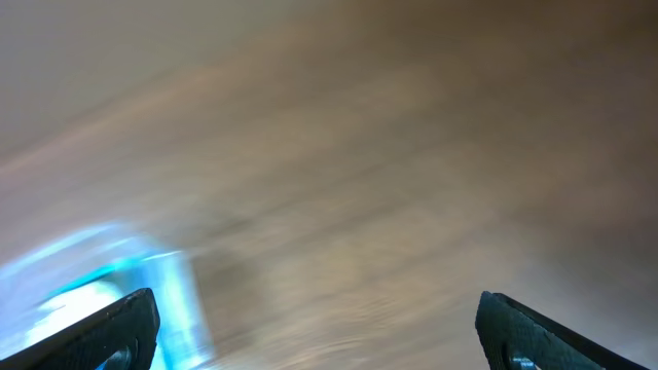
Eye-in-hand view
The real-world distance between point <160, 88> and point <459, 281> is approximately 43 centimetres.
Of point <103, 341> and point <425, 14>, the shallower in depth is point <103, 341>.
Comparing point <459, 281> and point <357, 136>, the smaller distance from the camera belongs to point <459, 281>.
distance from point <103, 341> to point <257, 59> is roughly 41 centimetres
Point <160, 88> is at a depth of 44 centimetres.
